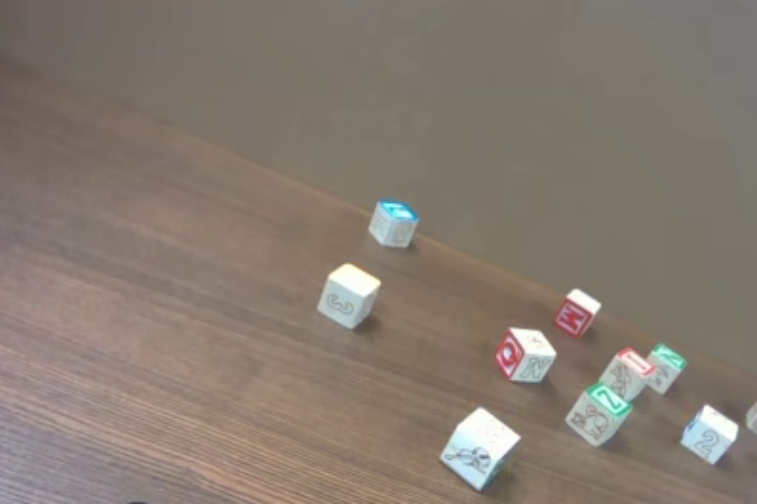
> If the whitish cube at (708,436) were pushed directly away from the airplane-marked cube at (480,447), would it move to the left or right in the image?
right
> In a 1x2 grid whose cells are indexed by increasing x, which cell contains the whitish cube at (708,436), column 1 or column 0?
column 1
